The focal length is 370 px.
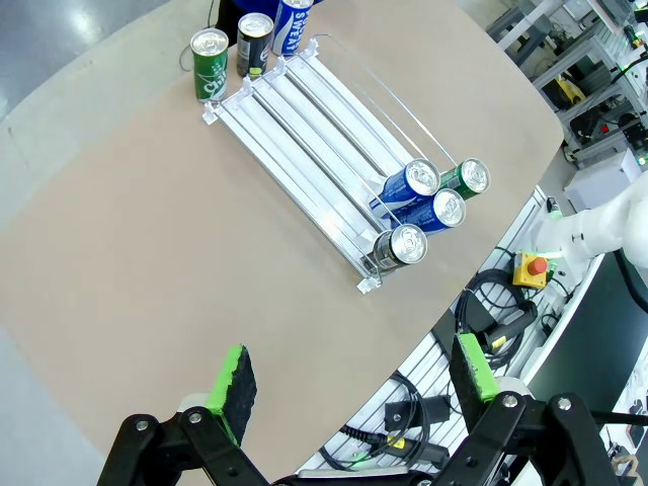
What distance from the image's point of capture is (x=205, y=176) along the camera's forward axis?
531 mm

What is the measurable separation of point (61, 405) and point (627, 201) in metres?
1.10

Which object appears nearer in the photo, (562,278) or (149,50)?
(562,278)

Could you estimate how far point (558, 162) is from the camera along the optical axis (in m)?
1.96

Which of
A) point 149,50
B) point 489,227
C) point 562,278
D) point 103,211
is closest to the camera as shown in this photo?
point 103,211

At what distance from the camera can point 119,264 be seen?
47.9 centimetres

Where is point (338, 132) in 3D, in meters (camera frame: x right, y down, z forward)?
(0.026, -0.191, 0.594)

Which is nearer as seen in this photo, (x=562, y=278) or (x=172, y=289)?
(x=172, y=289)

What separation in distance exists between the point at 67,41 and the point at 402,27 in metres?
1.70

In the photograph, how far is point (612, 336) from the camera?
2.617ft

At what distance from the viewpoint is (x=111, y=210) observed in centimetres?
48.7

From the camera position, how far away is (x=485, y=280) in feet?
2.61

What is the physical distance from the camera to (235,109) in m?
0.55

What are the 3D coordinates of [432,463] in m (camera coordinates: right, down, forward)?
(0.232, 0.459, 0.662)

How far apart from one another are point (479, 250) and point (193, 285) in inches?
19.45

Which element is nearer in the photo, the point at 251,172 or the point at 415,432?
the point at 251,172

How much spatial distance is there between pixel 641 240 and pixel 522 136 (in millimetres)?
356

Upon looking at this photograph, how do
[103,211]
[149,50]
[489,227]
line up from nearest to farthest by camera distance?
[103,211] → [489,227] → [149,50]

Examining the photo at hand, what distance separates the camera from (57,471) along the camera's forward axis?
96.3cm

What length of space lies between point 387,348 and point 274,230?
0.26m

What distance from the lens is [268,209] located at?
548mm

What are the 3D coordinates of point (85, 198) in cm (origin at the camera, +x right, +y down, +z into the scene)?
(-36.3, -7.3, 47.8)

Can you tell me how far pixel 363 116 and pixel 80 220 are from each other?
0.50 meters
